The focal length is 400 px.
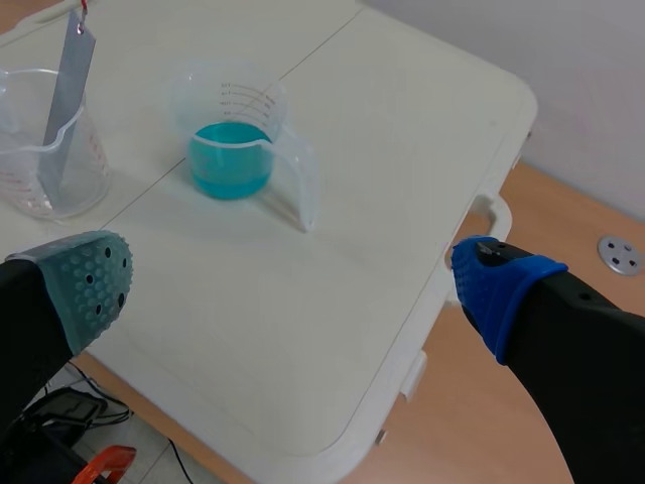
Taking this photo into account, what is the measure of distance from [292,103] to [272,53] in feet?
0.290

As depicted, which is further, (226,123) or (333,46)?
(333,46)

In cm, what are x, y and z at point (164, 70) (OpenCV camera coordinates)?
(-18.6, -19.3, 44.4)

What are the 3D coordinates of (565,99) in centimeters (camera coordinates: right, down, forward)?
(37.2, -22.0, 61.0)

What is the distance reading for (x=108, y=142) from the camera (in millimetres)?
383

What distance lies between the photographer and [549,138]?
0.669 metres

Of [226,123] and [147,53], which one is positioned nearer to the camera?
[226,123]

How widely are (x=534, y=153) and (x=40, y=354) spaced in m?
0.779

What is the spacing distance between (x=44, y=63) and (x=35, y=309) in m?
0.465

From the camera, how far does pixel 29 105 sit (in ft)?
1.024

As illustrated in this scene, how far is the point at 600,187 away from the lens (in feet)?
2.225

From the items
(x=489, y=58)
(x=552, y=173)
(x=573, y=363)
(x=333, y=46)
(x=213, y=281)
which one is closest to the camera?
(x=573, y=363)

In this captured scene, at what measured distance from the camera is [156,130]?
15.74 inches

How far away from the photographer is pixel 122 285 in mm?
105

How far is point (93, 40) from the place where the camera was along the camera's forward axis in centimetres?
25.7

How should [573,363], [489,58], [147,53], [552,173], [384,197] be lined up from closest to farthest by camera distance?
1. [573,363]
2. [384,197]
3. [147,53]
4. [489,58]
5. [552,173]

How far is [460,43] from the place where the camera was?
2.134ft

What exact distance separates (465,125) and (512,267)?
424 millimetres

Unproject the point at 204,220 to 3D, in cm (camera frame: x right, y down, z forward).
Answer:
(-11.2, -1.7, 35.7)

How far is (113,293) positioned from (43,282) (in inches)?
0.83

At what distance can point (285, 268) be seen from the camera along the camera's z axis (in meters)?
0.344

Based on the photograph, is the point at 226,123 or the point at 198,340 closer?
the point at 198,340

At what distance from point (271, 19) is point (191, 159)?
0.291 metres
